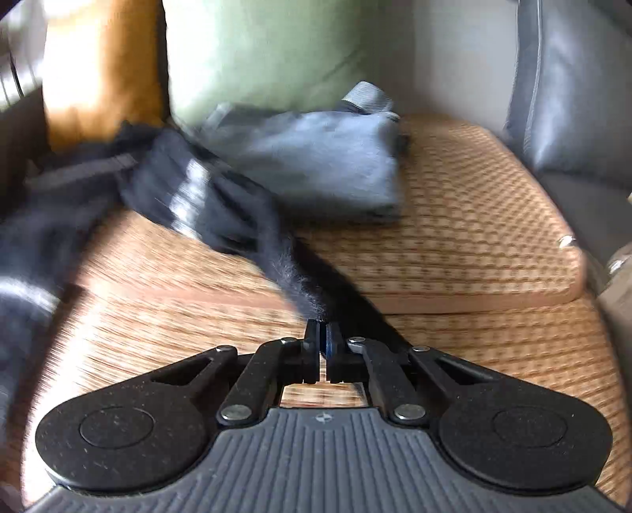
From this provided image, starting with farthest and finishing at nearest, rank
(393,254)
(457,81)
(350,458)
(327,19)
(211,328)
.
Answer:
(457,81) → (327,19) → (393,254) → (211,328) → (350,458)

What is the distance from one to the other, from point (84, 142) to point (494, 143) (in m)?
0.79

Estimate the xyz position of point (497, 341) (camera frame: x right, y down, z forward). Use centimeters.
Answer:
(11.4, 5.1, 16.5)

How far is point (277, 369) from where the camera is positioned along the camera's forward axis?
79mm

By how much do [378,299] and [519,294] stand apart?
112 millimetres

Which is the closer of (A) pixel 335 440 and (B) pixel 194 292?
(A) pixel 335 440

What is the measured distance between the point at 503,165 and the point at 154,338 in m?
0.41

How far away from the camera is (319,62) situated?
375 mm

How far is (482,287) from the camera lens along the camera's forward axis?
194mm

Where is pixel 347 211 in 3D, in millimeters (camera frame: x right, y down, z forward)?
(18, -42, 233)

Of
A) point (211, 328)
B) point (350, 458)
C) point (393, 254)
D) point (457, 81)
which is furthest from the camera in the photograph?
point (457, 81)

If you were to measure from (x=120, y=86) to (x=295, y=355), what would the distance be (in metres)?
0.60

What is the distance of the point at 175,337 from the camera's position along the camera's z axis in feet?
0.57

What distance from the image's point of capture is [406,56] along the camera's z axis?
440 mm

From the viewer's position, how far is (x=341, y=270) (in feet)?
0.68

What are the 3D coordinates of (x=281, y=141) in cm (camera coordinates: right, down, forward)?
(-4.1, -11.6, 26.2)

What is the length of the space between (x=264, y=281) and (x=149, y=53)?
52.7 cm

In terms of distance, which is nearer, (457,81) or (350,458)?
(350,458)

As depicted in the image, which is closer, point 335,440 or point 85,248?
point 335,440

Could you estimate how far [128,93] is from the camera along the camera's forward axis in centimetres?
39.5

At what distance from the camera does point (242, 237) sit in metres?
0.20

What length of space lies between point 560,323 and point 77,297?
15.81 inches

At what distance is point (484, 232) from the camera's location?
0.755 ft
